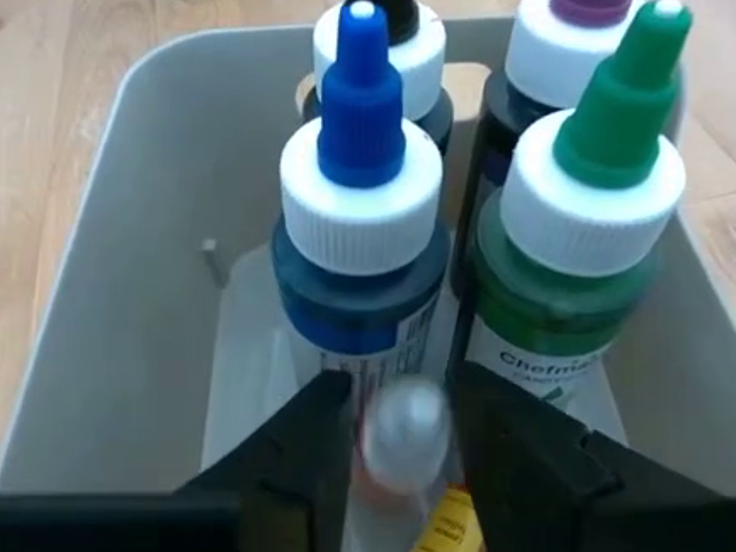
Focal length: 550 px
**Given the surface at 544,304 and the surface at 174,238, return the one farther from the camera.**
The surface at 174,238

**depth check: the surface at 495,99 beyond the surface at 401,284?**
Yep

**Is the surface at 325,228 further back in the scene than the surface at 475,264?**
Nope

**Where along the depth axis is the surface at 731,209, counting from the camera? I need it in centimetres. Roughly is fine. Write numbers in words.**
Twenty-two centimetres

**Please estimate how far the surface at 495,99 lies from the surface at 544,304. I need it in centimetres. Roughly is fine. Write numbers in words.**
Five centimetres

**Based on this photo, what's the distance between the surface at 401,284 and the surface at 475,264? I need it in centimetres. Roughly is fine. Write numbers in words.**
Two centimetres

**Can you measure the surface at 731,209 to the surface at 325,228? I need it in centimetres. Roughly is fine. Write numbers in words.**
Twenty centimetres

